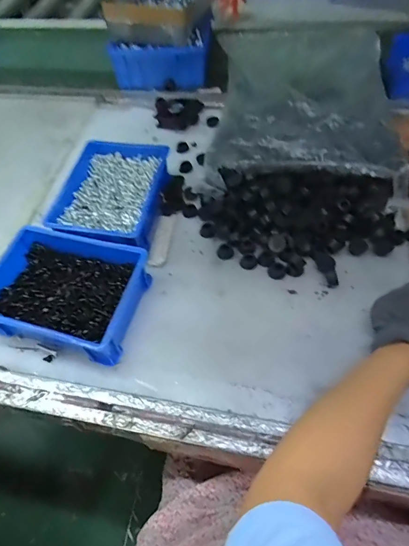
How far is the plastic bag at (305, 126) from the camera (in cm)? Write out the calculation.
Edges: (205, 157), (405, 157)
Real size ≈ 34.5 cm
Size in pixels = 405 − 205 = 200 px
Focal length ≈ 360 px
Depth = focal length × real size ÷ size in pixels = 360 × 34.5 ÷ 200 = 62.1 cm
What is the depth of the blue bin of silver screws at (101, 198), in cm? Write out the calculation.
Edges: (43, 220), (150, 243)
Real size ≈ 17.3 cm
Size in pixels = √((150 − 43)² + (243 − 220)²) = 109 px
Depth = focal length × real size ÷ size in pixels = 360 × 17.3 ÷ 109 = 57.1 cm
